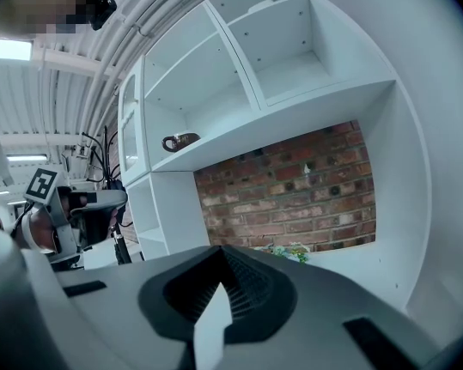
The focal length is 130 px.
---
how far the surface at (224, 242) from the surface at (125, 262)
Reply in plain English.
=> I get 67.6 cm.
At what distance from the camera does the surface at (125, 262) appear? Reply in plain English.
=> Looks like 62.0 cm.
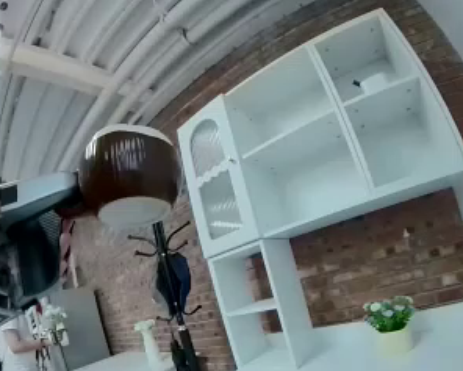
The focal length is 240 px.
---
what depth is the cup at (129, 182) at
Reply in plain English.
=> The camera is 20.6 cm from the cup at (129, 182).
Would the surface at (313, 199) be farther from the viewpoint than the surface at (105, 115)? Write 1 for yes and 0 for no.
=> 0
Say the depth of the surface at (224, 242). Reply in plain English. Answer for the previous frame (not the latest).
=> That's 68.6 cm.
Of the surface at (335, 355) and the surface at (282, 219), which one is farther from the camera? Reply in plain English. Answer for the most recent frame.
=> That's the surface at (282, 219).
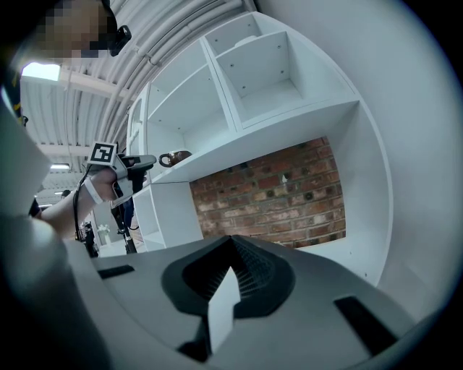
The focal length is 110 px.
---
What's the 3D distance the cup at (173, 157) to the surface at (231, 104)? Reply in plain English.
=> About 26.3 cm, straight-line.
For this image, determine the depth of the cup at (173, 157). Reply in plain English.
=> Somewhere near 36.0 cm.
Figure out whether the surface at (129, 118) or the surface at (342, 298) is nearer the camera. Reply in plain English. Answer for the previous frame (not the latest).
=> The closer one is the surface at (342, 298).
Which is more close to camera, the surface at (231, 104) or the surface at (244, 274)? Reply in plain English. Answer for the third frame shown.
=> Should be the surface at (244, 274).
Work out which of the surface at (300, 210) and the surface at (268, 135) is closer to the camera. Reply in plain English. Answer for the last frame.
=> I'd say the surface at (268, 135).
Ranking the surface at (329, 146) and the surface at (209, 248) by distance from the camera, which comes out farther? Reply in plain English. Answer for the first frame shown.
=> I think the surface at (329, 146).
